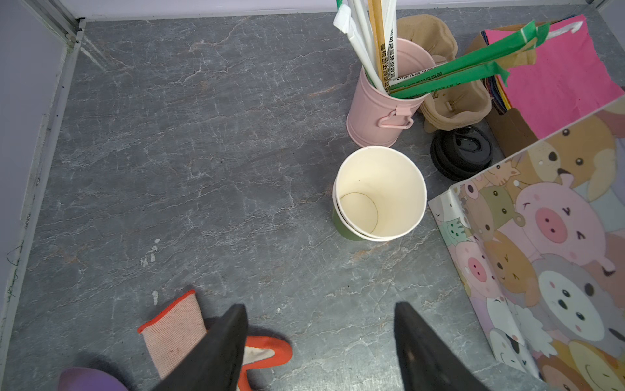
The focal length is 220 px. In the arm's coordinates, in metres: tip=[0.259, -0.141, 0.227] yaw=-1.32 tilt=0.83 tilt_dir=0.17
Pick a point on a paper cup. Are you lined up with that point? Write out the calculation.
Paper cup: at (381, 193)
Spot straight below the gripper: (302, 292)
Error right in the image ≈ 0.099 m
Error up in the image ≈ 0.114 m
Image right, in the arm's axes = (cos(yaw), sin(yaw)) = (cos(-1.32), sin(-1.32)) = (0.248, -0.969)
Image up, in the arm's axes = (-sin(yaw), cos(yaw)) = (0.969, 0.248)
Move = error right × image right + error up × image up = 0.099 × (0.248, -0.969) + 0.114 × (0.969, 0.248) = (0.135, -0.068) m
Target = tip + move = (0.259, -0.141) + (0.135, -0.068) = (0.394, -0.209) m
Length of the move = √(0.135² + (-0.068)²) = 0.151 m
Lined up (within 0.02 m)? 0.151 ≥ 0.02, so no
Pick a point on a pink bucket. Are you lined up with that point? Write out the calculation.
Pink bucket: at (381, 114)
Spot straight below the gripper: (302, 292)
Error right in the image ≈ 0.097 m
Error up in the image ≈ 0.202 m
Image right, in the arm's axes = (cos(yaw), sin(yaw)) = (cos(-1.32), sin(-1.32)) = (0.248, -0.969)
Image up, in the arm's axes = (-sin(yaw), cos(yaw)) = (0.969, 0.248)
Move = error right × image right + error up × image up = 0.097 × (0.248, -0.969) + 0.202 × (0.969, 0.248) = (0.220, -0.044) m
Target = tip + move = (0.259, -0.141) + (0.220, -0.044) = (0.479, -0.185) m
Length of the move = √(0.220² + (-0.044)²) = 0.224 m
Lined up (within 0.02 m)? 0.224 ≥ 0.02, so no
